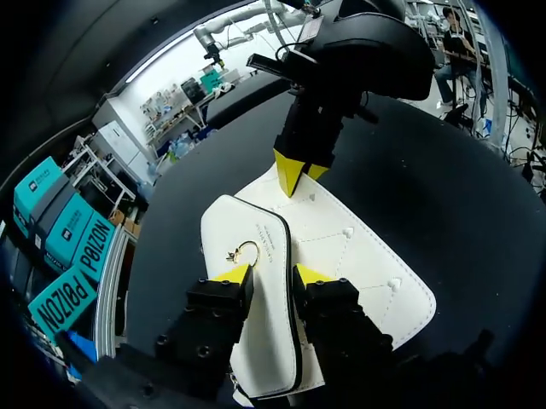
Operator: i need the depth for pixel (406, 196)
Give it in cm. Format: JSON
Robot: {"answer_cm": 15.1}
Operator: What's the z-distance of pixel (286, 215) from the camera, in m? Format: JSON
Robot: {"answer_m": 0.158}
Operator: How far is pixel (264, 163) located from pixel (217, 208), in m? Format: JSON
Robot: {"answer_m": 0.151}
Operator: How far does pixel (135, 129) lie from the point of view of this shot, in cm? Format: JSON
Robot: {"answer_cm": 334.5}
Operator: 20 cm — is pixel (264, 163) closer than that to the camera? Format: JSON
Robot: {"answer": false}
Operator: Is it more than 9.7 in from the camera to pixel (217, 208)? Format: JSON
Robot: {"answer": false}
